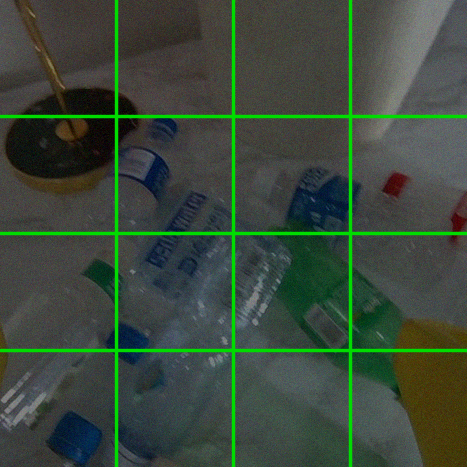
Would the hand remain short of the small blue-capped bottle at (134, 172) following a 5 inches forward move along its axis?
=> Yes.
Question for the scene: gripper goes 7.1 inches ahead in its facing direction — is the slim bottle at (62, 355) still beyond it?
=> No.
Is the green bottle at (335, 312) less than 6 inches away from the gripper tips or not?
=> No.
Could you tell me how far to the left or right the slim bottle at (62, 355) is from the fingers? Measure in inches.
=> 3.6 inches to the left.
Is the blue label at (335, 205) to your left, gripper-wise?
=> No.
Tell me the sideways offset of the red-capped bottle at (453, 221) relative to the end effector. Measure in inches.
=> 8.4 inches to the right.
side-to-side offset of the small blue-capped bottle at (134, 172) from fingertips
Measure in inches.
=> 2.3 inches to the left.
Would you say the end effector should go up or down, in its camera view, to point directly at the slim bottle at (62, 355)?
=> Down.
